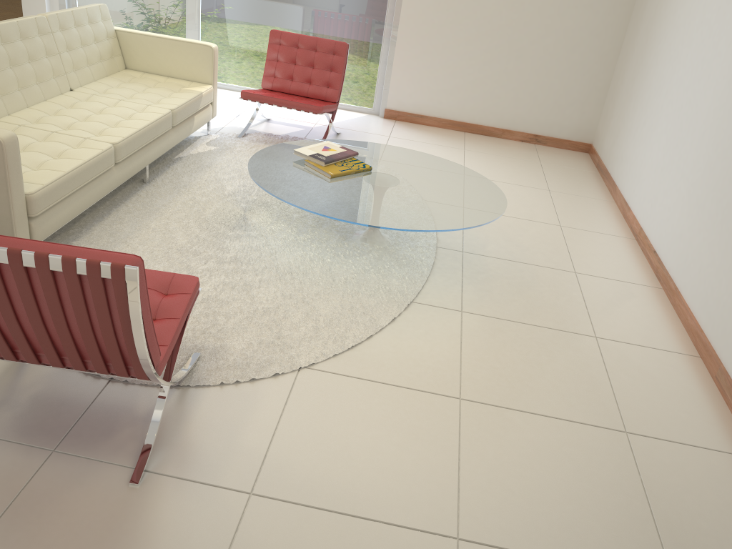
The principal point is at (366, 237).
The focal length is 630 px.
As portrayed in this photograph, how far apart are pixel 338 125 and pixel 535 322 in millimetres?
3256

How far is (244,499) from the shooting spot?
2095 millimetres

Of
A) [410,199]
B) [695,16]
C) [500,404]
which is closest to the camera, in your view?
[500,404]

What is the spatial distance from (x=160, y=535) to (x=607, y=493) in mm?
1565

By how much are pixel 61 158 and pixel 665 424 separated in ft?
10.5

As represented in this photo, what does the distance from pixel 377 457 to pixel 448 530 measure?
373 millimetres

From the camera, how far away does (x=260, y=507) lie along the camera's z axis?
207cm

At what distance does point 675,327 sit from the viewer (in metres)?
3.47

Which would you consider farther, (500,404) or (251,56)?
(251,56)

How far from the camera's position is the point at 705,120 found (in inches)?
147

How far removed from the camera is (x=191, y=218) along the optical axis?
3837mm

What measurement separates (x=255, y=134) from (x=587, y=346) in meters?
3.34

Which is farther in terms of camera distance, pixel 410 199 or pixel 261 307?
pixel 410 199

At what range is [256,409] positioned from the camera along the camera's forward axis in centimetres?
247

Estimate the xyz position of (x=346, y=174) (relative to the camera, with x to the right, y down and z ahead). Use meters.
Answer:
(-0.12, -0.37, 3.71)

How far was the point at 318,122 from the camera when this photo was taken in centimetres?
596

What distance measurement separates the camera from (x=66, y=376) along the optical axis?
250 centimetres

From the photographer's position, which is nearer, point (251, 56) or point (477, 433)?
point (477, 433)

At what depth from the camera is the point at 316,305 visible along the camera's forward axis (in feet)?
10.4

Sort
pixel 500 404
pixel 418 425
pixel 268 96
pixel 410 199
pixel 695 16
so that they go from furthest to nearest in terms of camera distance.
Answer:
pixel 268 96 → pixel 695 16 → pixel 410 199 → pixel 500 404 → pixel 418 425

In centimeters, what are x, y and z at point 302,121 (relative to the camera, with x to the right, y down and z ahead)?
(-59, -109, 593)

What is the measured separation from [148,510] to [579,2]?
213 inches

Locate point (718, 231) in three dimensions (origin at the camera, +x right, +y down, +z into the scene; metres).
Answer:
(1.84, -0.03, 3.32)
